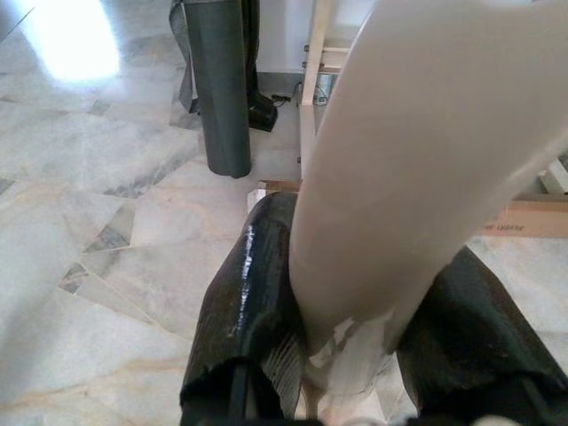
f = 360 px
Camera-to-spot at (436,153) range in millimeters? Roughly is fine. around 79 mm
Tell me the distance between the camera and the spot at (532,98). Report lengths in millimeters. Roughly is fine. around 68 mm
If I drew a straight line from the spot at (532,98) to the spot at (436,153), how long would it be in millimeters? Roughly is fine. around 19 mm
